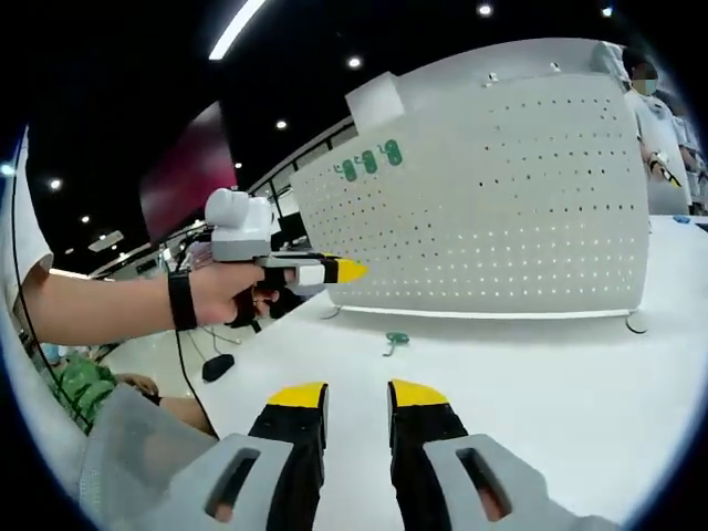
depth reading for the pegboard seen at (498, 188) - 11.0 inches
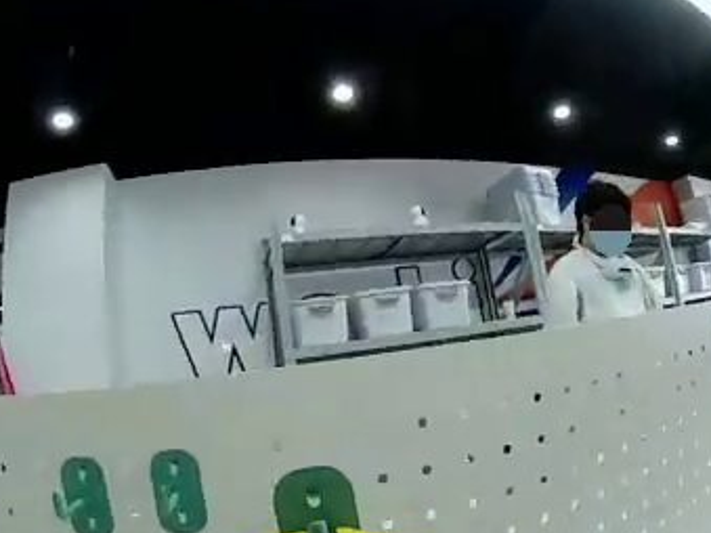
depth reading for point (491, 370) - 9.4 inches
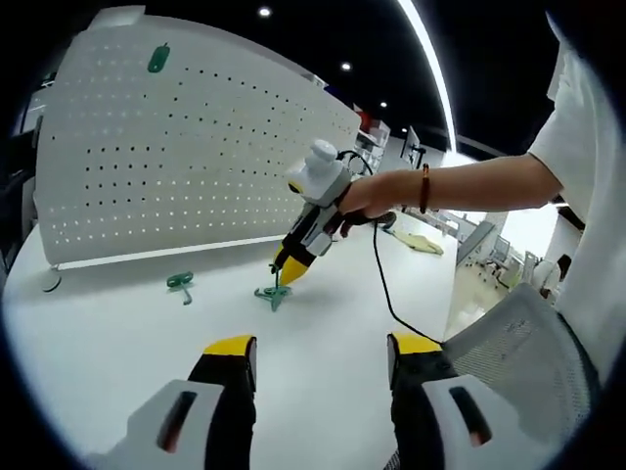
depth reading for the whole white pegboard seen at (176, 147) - 9.2 inches
